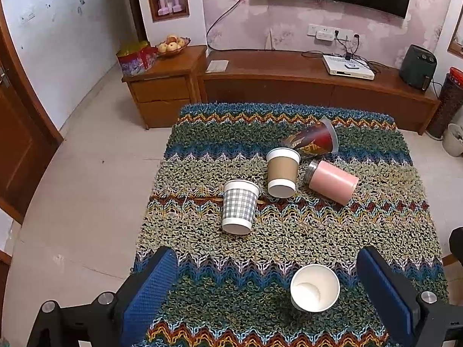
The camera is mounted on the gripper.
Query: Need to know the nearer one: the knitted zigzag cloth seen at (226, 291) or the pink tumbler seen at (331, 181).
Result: knitted zigzag cloth
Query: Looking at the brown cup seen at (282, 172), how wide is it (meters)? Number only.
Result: 0.060
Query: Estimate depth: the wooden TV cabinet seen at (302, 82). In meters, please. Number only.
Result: 1.335
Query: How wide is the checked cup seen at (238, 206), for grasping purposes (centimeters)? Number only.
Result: 5.9
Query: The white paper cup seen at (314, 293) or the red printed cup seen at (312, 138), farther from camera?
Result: red printed cup
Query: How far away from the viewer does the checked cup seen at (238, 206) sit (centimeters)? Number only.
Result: 40.5
